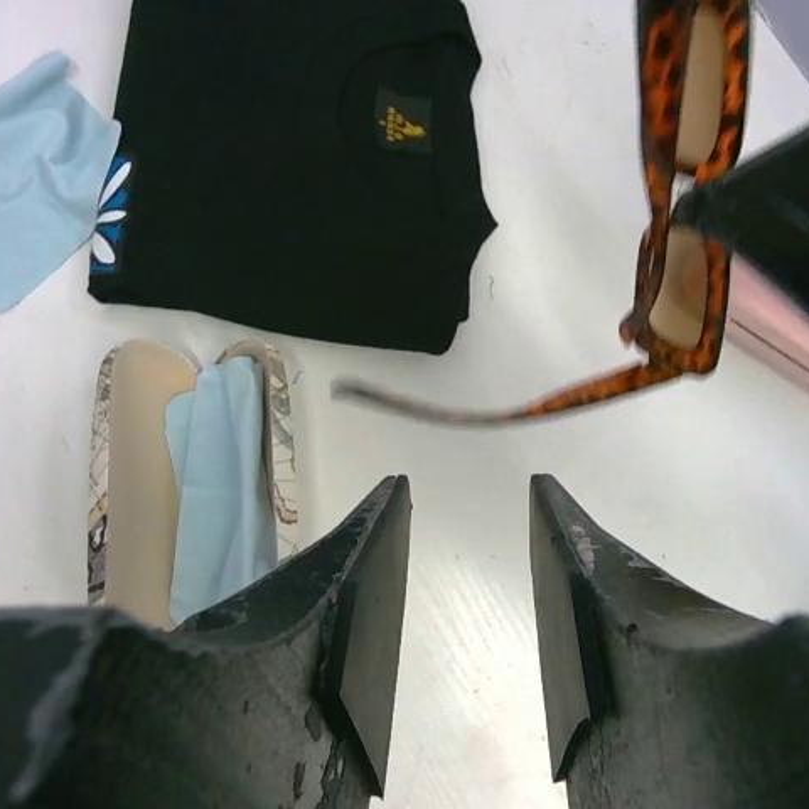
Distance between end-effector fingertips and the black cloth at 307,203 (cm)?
Around 29.1cm
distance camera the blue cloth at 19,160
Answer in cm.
Around 36.5cm
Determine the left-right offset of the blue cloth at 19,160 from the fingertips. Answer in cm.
Left: 25.3cm
